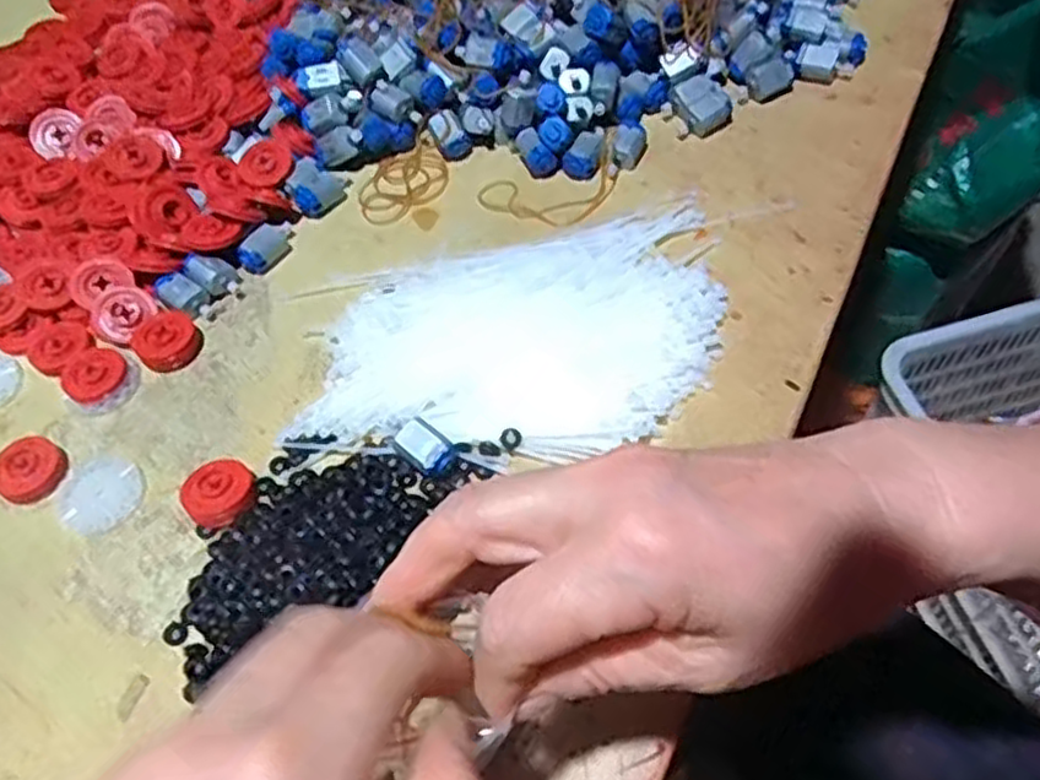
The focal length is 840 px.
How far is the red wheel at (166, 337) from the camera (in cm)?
44.9
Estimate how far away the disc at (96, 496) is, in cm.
40.4
